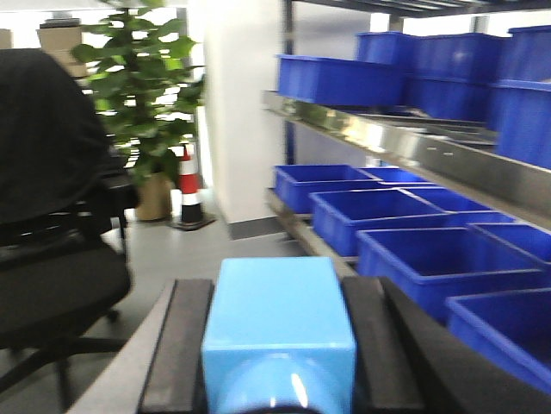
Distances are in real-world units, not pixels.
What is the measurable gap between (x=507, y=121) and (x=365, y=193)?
98.2cm

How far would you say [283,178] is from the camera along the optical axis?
2.078 metres

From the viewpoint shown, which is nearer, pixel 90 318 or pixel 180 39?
pixel 90 318

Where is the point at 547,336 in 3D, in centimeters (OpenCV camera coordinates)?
(72.0, 37.9, 113.3)

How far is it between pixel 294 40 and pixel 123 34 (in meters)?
1.032

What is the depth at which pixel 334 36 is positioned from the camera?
2243mm

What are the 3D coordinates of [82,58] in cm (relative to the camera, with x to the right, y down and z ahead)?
(-104.8, -73.7, 236.8)

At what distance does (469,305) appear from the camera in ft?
3.412

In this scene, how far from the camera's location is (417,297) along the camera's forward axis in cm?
116.0

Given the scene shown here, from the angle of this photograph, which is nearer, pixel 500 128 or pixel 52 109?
pixel 500 128

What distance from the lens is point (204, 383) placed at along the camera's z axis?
0.081m

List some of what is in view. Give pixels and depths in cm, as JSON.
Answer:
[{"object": "striped traffic cone", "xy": [189, 193], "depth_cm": 264.2}, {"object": "leafy plant", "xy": [141, 86], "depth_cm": 251.8}]

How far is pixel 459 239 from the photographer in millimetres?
1507

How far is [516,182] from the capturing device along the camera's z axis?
0.790 meters

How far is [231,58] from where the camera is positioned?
7.159 feet

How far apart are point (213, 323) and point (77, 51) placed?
2628 millimetres

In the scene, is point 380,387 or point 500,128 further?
point 500,128

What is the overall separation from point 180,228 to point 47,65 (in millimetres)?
1330
